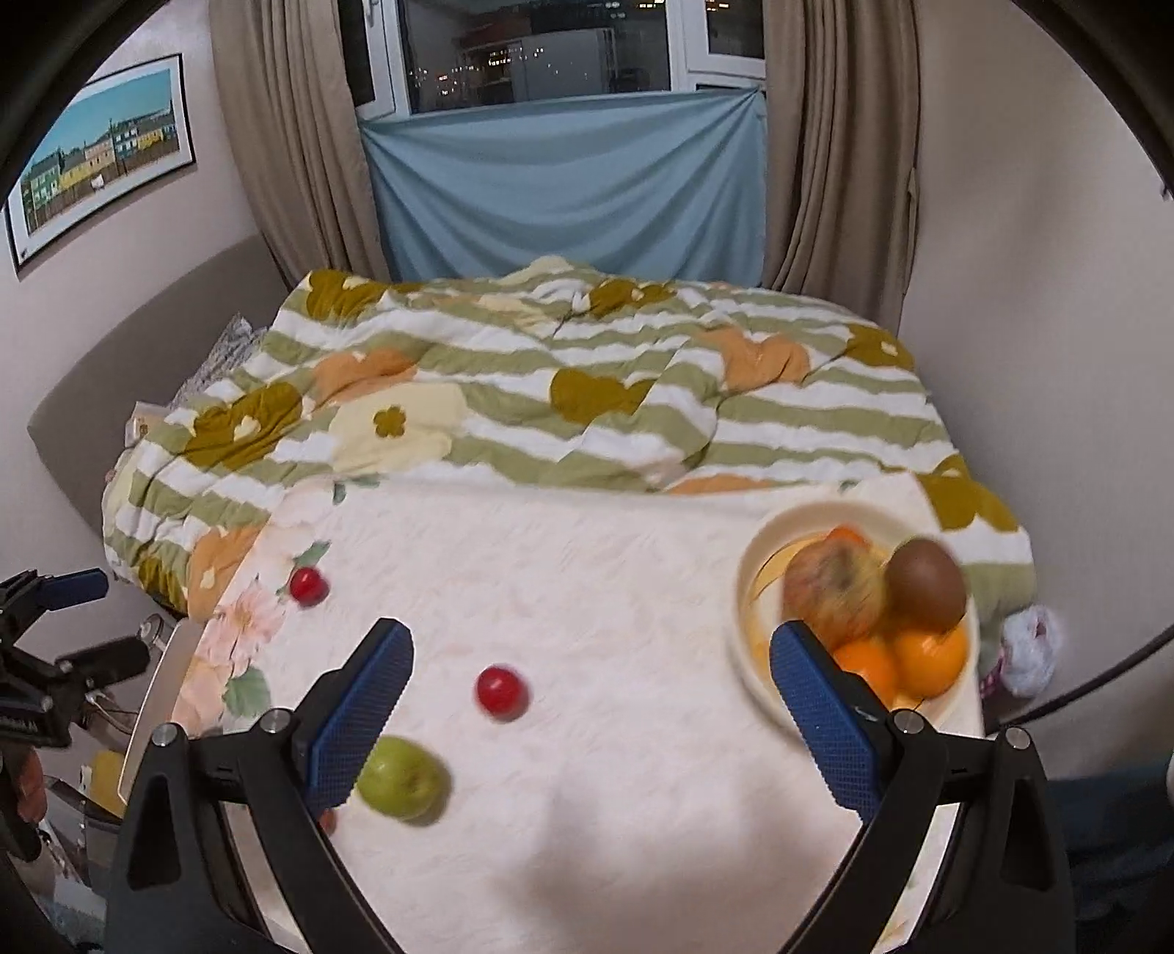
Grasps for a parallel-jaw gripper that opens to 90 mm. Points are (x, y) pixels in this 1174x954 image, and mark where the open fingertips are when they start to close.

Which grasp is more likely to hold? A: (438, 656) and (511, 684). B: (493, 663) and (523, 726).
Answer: B

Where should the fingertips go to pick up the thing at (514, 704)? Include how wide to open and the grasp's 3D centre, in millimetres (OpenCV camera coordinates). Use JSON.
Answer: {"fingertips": [[470, 720], [536, 672]], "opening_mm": 54, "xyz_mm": [-54, 125, 268]}

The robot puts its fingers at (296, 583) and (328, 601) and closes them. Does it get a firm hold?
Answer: Yes

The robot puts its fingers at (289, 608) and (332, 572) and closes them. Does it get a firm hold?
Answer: Yes

